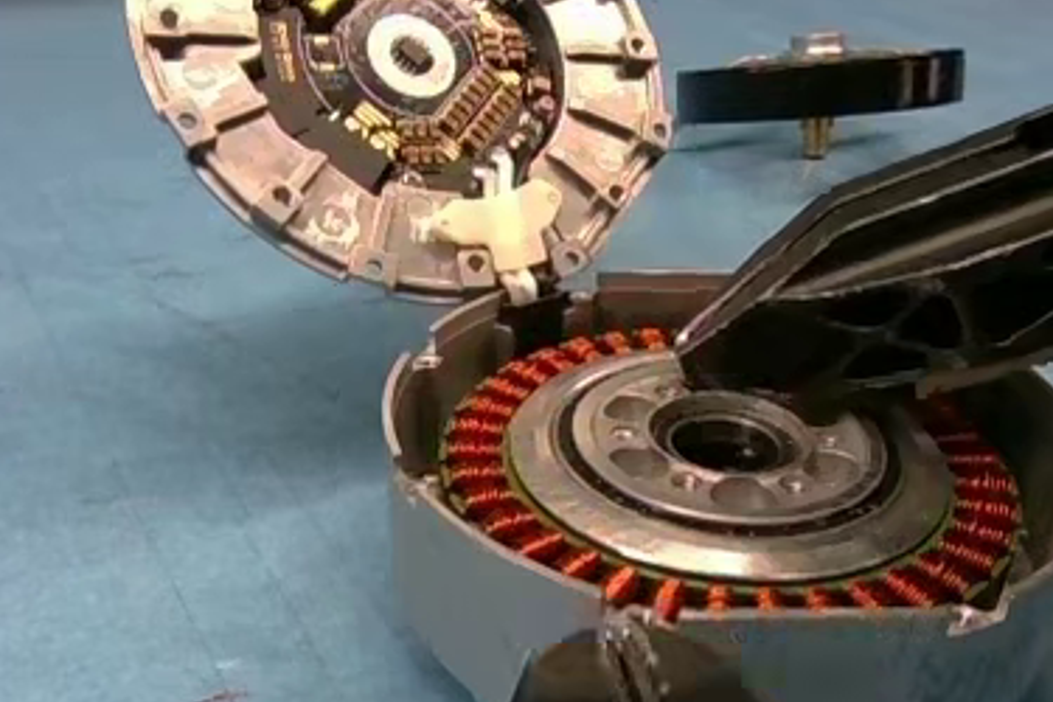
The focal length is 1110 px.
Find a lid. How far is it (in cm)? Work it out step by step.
Location: (400, 60)
Edge pixels: (138, 67), (658, 67)
Apparent size = 658 - 138 = 520 px
Actual size ≈ 9.0 cm
Distance from the camera = focal length × actual size / apparent size = 1110 × 9.0 / 520 = 19.2 cm
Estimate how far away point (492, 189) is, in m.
0.18
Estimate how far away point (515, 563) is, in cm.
12.1
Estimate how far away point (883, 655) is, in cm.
12.1
